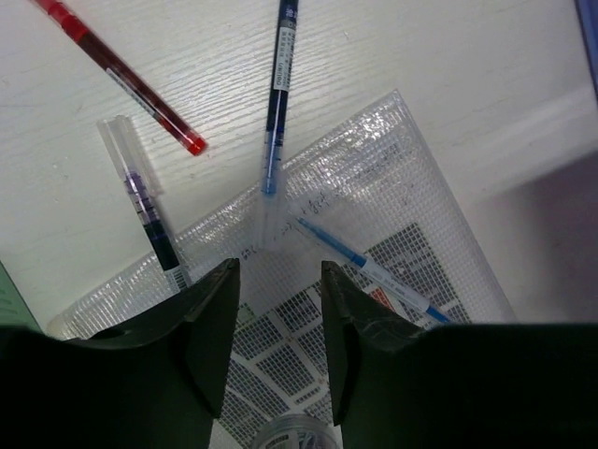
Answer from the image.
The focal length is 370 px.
Going by depth from the camera, is the point at x=297, y=398 the nearer one relative to the counter at x=420, y=55? Answer yes or no.
no
How far from the camera would you say the point at x=473, y=114 is?
Its depth is about 20.6 cm.
Where along the depth axis is the blue pen at x=277, y=103, counting from the camera?
The depth is 18.8 cm.
How far does the point at x=481, y=216 lie from the point of view of this shot?
21.9 cm or so.
distance from camera to the point at x=426, y=39?
19.5 cm or so.
The blue pen at x=277, y=103 from the counter at x=420, y=55, distance?
8.3 cm or so.
